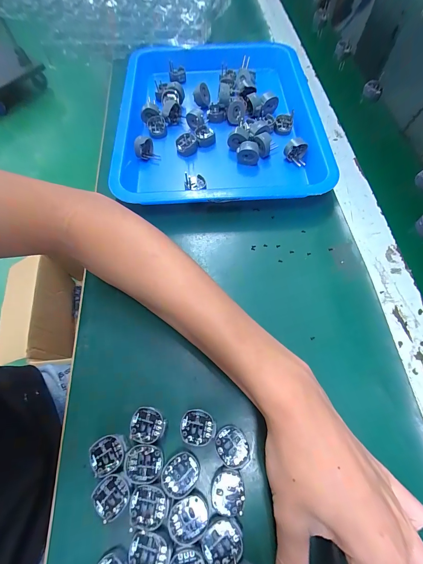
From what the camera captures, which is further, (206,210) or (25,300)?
(25,300)

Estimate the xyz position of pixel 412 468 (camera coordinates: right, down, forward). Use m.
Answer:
(0.156, 0.145, 0.206)

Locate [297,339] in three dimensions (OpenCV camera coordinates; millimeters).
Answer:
(81, 54, 250)

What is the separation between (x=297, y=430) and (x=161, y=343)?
135 mm

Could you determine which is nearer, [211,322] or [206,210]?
[211,322]

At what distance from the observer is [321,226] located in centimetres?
30.8

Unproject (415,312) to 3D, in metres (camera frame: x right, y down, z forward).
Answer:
(0.198, 0.030, 0.258)

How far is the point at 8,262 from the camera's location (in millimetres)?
688

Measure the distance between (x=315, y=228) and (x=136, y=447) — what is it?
0.917ft

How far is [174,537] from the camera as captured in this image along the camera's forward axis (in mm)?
182

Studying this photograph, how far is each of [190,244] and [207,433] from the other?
7.36 inches

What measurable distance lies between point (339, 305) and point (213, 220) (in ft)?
0.540

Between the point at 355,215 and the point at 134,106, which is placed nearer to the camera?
the point at 355,215

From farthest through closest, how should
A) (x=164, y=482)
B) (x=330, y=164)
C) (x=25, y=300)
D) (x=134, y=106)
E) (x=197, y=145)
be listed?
(x=25, y=300) → (x=134, y=106) → (x=197, y=145) → (x=330, y=164) → (x=164, y=482)

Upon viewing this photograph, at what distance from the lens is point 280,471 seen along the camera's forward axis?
169mm

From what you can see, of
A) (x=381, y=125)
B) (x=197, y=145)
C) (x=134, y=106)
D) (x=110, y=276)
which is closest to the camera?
(x=110, y=276)

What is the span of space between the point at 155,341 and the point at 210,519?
5.42 inches

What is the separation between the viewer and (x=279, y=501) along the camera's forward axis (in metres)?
0.169

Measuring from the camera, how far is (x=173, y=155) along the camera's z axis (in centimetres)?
36.1

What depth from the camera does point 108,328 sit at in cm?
25.5

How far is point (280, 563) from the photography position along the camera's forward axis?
16.8 cm

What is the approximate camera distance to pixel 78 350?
24.9cm

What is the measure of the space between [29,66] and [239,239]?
2.389 m
